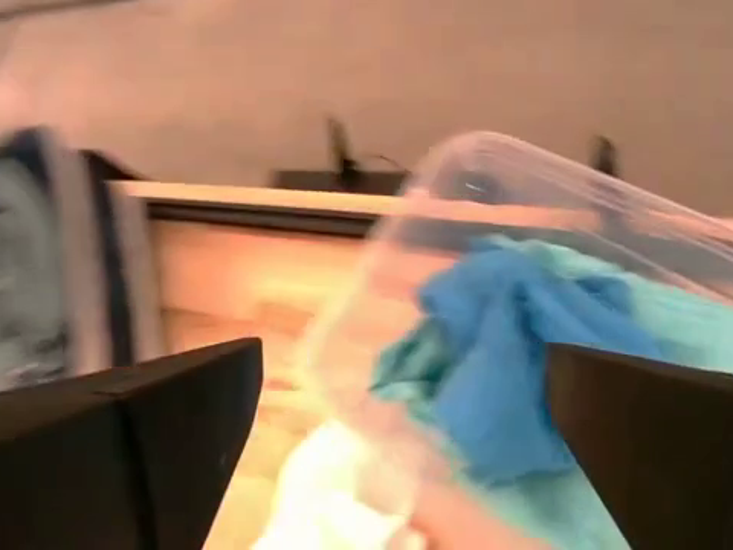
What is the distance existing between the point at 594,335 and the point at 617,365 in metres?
0.177

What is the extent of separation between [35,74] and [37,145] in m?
2.519

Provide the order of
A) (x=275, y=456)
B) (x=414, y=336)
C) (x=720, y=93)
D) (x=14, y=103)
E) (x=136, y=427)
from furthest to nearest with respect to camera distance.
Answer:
(x=14, y=103) → (x=720, y=93) → (x=275, y=456) → (x=414, y=336) → (x=136, y=427)

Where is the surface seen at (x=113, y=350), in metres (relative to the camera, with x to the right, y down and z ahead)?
(-0.220, 0.066, 0.425)

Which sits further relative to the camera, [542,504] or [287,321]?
[287,321]

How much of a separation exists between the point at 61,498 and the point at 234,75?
2101 millimetres

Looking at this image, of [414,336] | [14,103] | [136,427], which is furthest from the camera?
[14,103]

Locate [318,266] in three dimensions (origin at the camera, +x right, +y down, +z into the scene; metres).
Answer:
(-0.046, -0.008, 0.470)

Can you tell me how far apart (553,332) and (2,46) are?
3341 mm

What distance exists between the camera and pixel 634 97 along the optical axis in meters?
1.348

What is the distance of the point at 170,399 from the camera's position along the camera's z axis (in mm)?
68

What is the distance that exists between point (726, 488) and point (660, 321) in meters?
0.231

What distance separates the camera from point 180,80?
6.641ft

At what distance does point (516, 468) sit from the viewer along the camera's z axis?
241mm

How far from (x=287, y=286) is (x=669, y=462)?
1.383 ft

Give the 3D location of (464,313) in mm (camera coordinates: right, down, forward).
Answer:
(55, 22, 281)

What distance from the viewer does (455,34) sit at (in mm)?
1627

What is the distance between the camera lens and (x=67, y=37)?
240.6 cm

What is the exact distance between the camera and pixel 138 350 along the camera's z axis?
0.463m

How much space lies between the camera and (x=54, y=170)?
43.1cm

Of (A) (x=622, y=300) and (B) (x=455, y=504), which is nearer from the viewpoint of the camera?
(A) (x=622, y=300)

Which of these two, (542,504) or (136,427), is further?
(542,504)

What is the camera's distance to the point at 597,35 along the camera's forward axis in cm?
144.3
